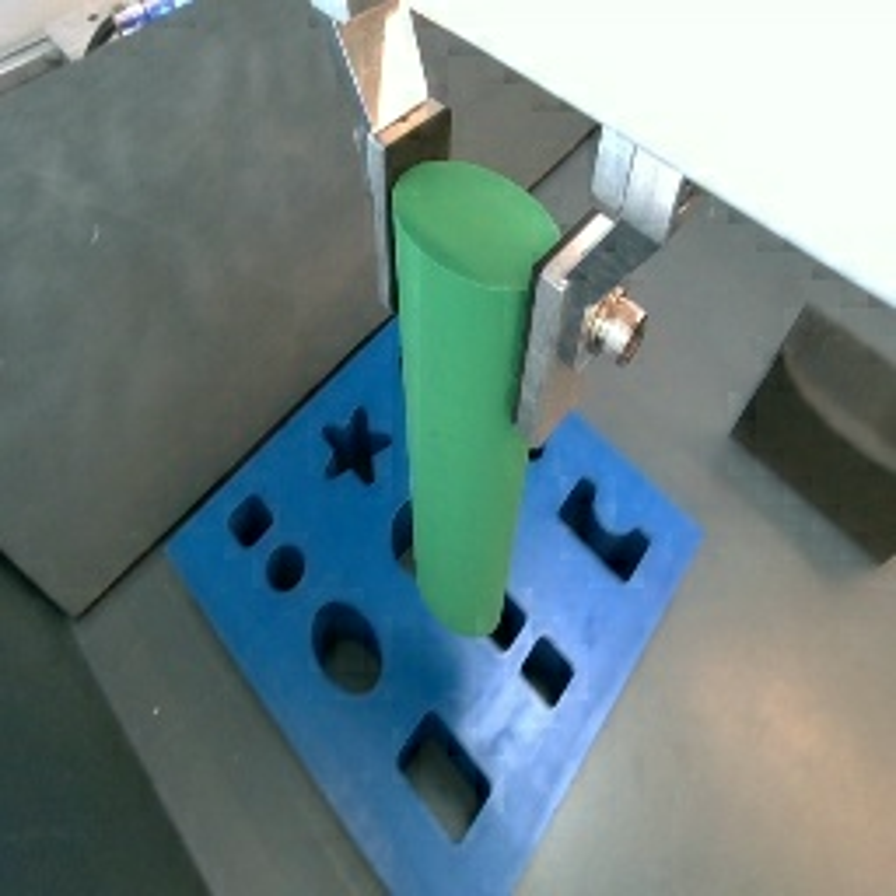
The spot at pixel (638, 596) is 5 centimetres above the table.
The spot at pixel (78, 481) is 5 centimetres above the table.
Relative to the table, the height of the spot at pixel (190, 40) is 15 centimetres.
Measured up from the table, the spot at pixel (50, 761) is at 6 centimetres.
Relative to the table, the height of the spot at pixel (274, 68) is 13 centimetres.
